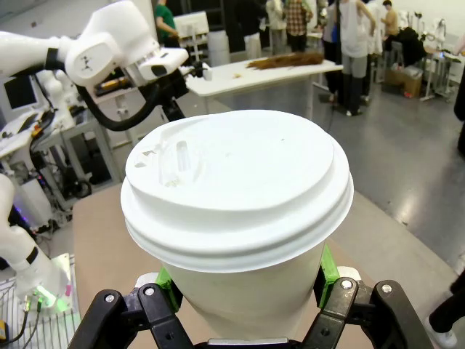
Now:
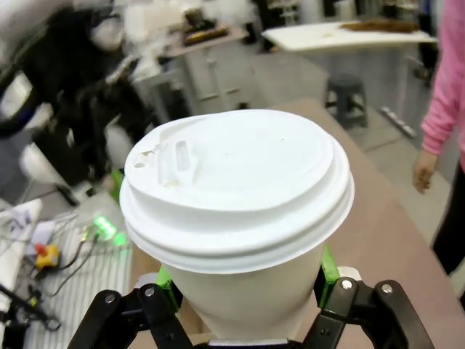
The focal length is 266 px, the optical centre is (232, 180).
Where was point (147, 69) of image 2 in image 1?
[64, 120]
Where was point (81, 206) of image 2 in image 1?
[17, 273]
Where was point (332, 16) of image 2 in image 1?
[238, 52]
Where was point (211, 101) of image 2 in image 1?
[124, 147]
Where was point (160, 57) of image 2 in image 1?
[72, 109]
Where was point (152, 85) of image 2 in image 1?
[69, 137]
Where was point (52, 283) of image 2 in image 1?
out of view
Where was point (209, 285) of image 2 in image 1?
on the gripper
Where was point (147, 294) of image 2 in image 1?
on the gripper
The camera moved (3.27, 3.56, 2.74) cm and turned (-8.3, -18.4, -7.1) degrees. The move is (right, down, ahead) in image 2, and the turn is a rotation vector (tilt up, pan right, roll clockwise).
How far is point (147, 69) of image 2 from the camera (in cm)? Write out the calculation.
In image 1: (64, 120)
Lens distortion: too large to triangulate
Depth ≈ 190.6 cm
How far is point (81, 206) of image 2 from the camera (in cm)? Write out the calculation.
In image 1: (17, 273)
Lens distortion: too large to triangulate
Depth ≈ 74.0 cm
